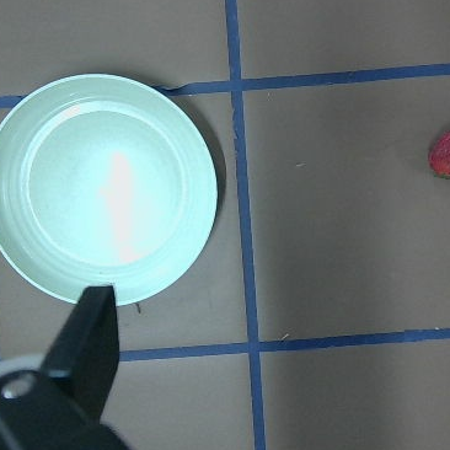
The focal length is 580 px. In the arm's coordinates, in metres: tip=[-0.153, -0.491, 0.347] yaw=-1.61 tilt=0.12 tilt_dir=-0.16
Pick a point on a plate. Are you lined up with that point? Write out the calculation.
Plate: at (98, 183)
Spot straight below the gripper: (264, 168)
Offset right in the image ≈ -0.144 m
Offset up in the image ≈ -0.011 m
Image right, in the arm's axes = (cos(yaw), sin(yaw)) = (cos(-1.61), sin(-1.61)) = (-0.039, -0.999)
Image up, in the arm's axes = (-sin(yaw), cos(yaw)) = (0.999, -0.039)
Move = offset right × image right + offset up × image up = -0.144 × (-0.039, -0.999) + (-0.011) × (0.999, -0.039) = (-0.005, 0.144) m
Target = tip + move = (-0.153, -0.491) + (-0.005, 0.144) = (-0.158, -0.347) m
Length of the move = √((-0.005)² + 0.144²) = 0.144 m
Lined up (within 0.02 m)? 0.144 ≥ 0.02, so no
